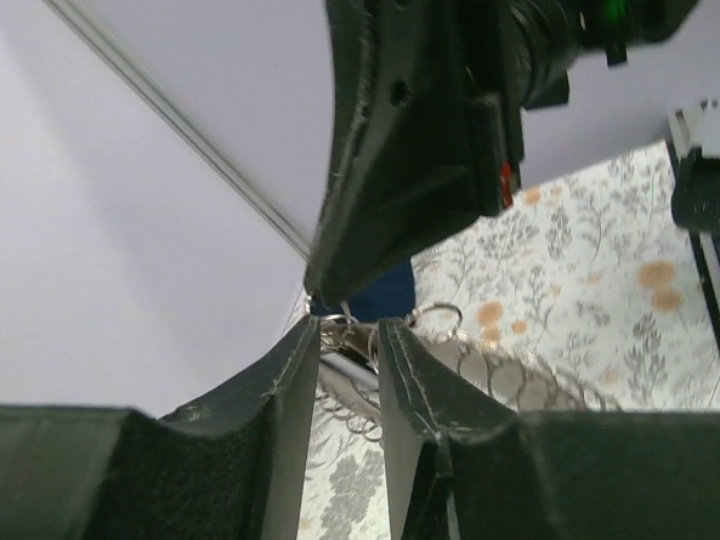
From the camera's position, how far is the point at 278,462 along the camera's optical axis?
0.08m

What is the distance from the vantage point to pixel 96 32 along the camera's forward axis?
2.658 ft

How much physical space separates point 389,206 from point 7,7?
0.87 m

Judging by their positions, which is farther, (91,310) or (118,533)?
(91,310)

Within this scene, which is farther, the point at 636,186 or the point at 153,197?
the point at 153,197

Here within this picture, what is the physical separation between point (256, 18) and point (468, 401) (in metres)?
0.80

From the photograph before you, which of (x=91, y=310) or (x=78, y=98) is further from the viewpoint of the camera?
(x=78, y=98)

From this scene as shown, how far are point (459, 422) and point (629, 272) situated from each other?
22.29 inches

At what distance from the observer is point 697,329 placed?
0.46 m

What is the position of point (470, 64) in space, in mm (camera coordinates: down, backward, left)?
(-79, -180, -42)

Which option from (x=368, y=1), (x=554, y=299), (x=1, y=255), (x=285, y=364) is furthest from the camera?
(x=1, y=255)

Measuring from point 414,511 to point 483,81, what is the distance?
0.16 m

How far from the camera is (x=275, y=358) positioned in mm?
104

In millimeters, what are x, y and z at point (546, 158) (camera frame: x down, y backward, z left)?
(-185, -780, -310)

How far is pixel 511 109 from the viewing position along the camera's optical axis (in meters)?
0.18

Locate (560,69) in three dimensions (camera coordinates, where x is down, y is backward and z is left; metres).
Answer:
(-0.101, -0.235, -0.101)

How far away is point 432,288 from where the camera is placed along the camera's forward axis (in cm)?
75.9

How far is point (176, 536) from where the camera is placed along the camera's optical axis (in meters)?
0.05

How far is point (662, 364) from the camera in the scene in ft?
1.51

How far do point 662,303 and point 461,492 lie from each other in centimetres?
54.5

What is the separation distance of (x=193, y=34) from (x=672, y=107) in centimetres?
75.5

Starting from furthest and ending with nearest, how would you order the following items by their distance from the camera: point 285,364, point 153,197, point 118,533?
point 153,197, point 285,364, point 118,533

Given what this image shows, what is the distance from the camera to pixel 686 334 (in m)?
0.46
